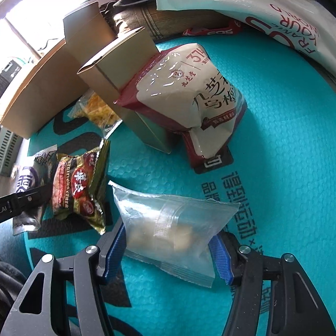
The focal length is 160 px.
camera-nearest of the cereal packet @ <76, 186> and the gold carton @ <120, 85>	the gold carton
deeper object, the spot at pixel <101, 245> vs the spot at pixel <65, 74>	the spot at pixel <65, 74>
the spot at pixel <112, 82> z-depth	8cm
point-to-point distance the cereal packet @ <76, 186>–the gold carton @ <120, 85>	9cm
sensor-to-spot at pixel <271, 198> distance	11cm
